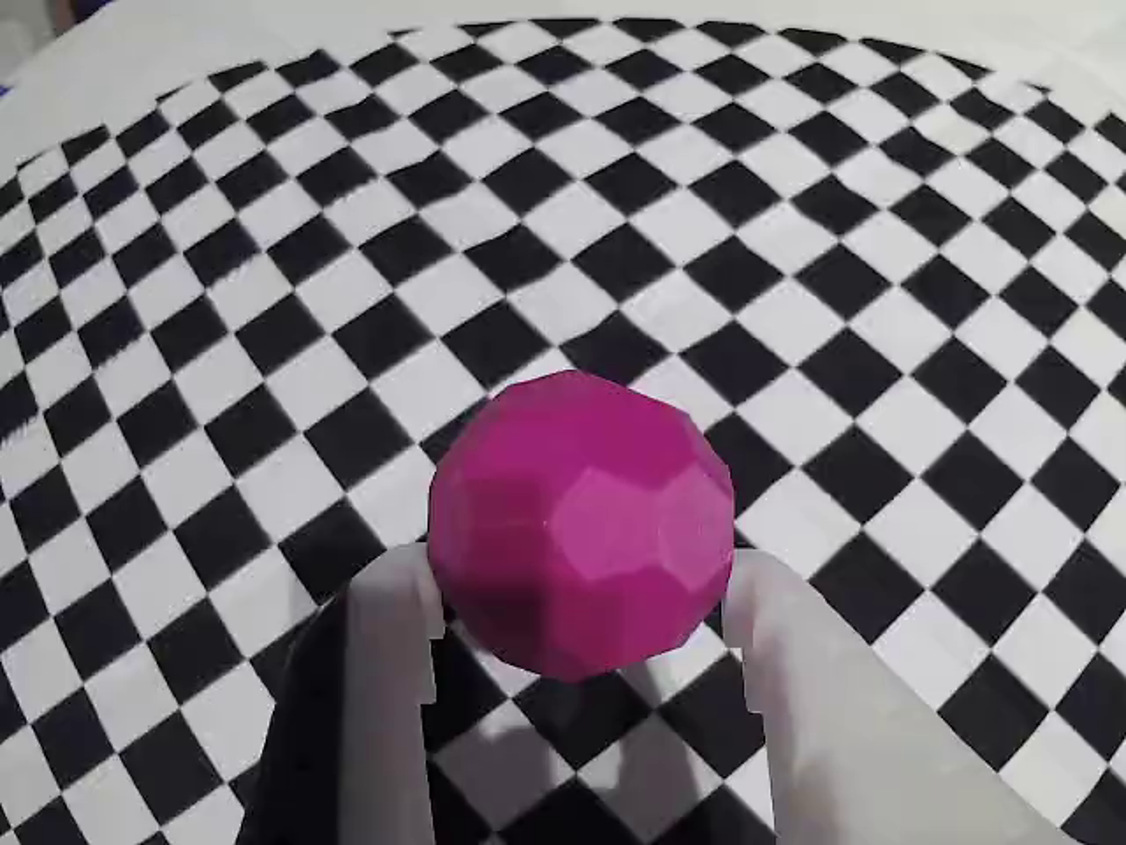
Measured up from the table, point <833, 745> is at 10 centimetres.
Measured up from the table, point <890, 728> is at 10 centimetres.
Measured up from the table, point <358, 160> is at 0 centimetres.
